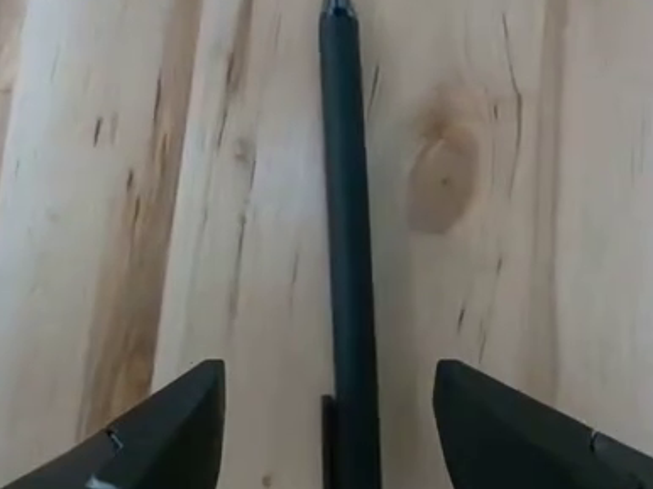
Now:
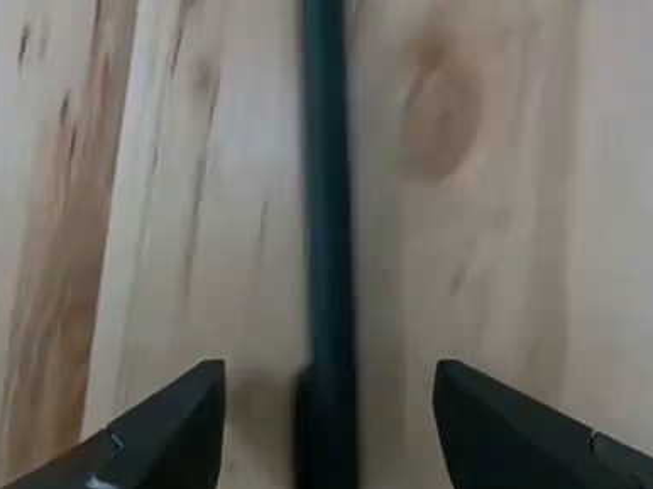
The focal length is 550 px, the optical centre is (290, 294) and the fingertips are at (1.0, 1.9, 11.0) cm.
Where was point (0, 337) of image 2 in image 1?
[76, 371]
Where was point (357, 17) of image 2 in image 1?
[372, 101]
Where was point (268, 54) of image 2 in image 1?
[296, 133]
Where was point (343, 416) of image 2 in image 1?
[367, 434]
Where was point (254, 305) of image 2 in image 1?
[289, 344]
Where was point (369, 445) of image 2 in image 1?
[390, 460]
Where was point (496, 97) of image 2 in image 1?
[491, 162]
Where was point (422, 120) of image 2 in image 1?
[426, 184]
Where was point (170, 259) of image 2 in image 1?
[217, 302]
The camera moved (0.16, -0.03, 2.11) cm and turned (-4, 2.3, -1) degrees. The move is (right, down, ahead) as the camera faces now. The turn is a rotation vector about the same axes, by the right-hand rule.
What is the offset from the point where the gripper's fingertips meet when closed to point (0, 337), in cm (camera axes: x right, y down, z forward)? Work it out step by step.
In image 1: (76, 371)
Lens distortion: small
Without the rotation = (76, 371) rotated by (4, -2.3, 1) degrees = (51, 329)
Disparity in x = 51 − 0 = 51 px
Pixels from centre = 51 − 290 = -239 px
Depth = (focal length × move right − pixels from centre × move ahead) / disparity = (550 × 0.16 − (-239) × 2.11) / 51 = (88 − (-504.29)) / 51 = 592.29 / 51 = 11.6 cm
Right of the camera = (x − centre x) × depth / focal length = (0 − 290) × 11.6 / 550 = -6.1 cm
Down from the camera = (y − centre y) × depth / focal length = (337 − 294) × 11.6 / 550 = 0.9 cm
Offset = (right, down, depth) − fingertips = (-6.1, 0.9, 11.6) − (1.0, 1.9, 11.0) = (-7.1, -1.0, 0.6) cm
If I closed now, would that point be between the fingertips? no
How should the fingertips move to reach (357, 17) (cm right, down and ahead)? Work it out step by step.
In image 1: (372, 101)
Lens distortion: small
Without the rotation = (372, 101) rotated by (4, -2.3, 1) degrees = (355, 59)
Disparity in y = 59 − 17 = 42 px
Pixels from centre = 59 − 294 = -235 px
Depth = (focal length × move down − pixels from centre × move ahead) / disparity = (550 × (-0.03) − (-235) × 2.11) / 42 = (-16.5 − (-495.85)) / 42 = 479.35 / 42 = 11.4 cm
Right of the camera = (x − centre x) × depth / focal length = (357 − 290) × 11.4 / 550 = 1.4 cm
Down from the camera = (y − centre y) × depth / focal length = (17 − 294) × 11.4 / 550 = -5.7 cm
Offset = (right, down, depth) − fingertips = (1.4, -5.7, 11.4) − (1.0, 1.9, 11.0) = (0.4, -7.6, 0.4) cm
If I closed now, would that point be between the fingertips? no
